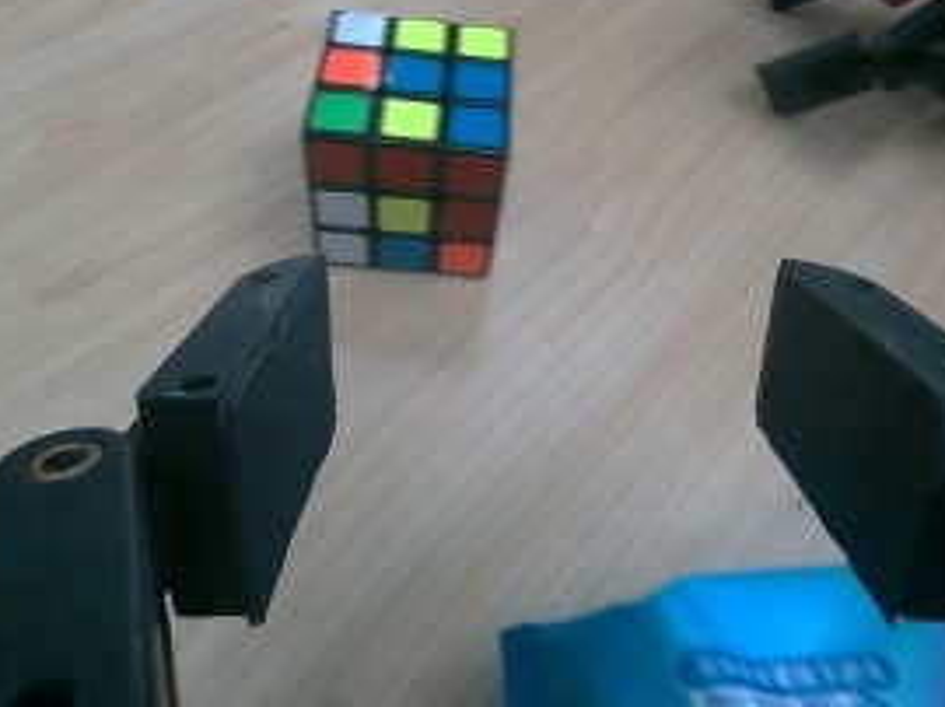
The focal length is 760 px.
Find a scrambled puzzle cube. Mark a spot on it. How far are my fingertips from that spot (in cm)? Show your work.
Where the fingertips would meet: pixel (544, 338), depth: about 11.4 cm
Scrambled puzzle cube: pixel (411, 103), depth: about 21.0 cm
Forward = object depth - fingertip depth = 21.0 - 11.4 = 9.6 cm
Right of the fingertips: about -2.8 cm
Down from the fingertips: about -5.8 cm
Total distance = sqrt(forward^2 + right^2 + down^2) = sqrt(9.6^2 + (-2.8)^2 + (-5.8)^2) = 11.6 cm
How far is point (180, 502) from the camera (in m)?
0.072
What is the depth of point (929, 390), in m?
0.071
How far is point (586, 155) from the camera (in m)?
0.287
